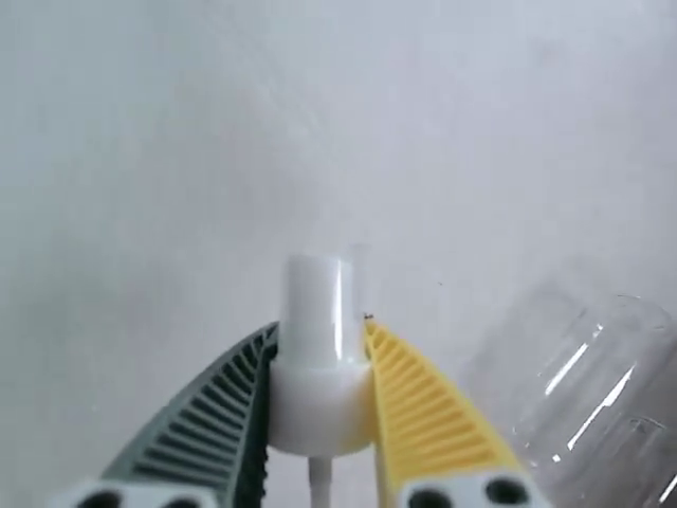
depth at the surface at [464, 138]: 10.6 inches.
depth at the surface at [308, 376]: 4.2 inches.
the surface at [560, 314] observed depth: 9.7 inches.
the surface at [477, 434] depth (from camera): 3.5 inches.
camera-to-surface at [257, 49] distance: 10.6 inches.
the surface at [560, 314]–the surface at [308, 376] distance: 7.3 inches.
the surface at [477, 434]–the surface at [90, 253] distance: 8.1 inches.
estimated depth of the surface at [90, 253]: 9.1 inches.
